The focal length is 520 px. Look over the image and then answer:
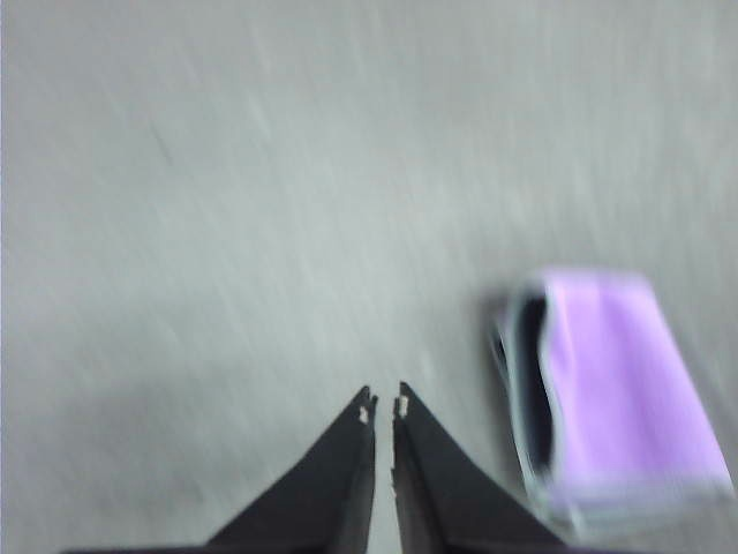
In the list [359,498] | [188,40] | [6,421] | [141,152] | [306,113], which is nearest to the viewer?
[359,498]

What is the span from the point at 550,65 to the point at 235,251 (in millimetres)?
344

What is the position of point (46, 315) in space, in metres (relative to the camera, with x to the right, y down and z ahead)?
(-0.215, 0.025, 0.336)

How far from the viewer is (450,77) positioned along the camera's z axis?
1.572ft

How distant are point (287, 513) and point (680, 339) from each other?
367mm

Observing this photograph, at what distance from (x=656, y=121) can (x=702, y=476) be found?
31.7 cm

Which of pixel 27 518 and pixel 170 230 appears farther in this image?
pixel 170 230

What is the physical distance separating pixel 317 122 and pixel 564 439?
306mm

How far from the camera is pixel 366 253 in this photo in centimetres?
38.0

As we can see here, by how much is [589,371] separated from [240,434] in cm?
21.5

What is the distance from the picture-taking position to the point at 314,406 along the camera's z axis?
32.3 centimetres

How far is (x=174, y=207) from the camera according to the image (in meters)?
0.39

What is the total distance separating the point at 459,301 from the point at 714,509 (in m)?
0.20

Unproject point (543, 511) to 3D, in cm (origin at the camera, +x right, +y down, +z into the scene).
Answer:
(9.2, 13.6, 30.4)

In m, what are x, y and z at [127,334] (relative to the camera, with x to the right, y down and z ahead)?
(-0.163, 0.037, 0.335)

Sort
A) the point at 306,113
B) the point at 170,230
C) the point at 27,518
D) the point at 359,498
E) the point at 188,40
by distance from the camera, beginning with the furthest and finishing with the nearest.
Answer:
the point at 188,40 → the point at 306,113 → the point at 170,230 → the point at 27,518 → the point at 359,498

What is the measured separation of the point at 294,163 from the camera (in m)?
0.42

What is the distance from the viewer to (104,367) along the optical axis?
1.061 feet

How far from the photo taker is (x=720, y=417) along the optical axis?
34.3 centimetres

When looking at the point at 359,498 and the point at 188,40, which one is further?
the point at 188,40

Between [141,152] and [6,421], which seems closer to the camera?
[6,421]

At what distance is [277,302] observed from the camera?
0.35 meters

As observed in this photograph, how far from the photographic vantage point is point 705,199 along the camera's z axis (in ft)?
1.42
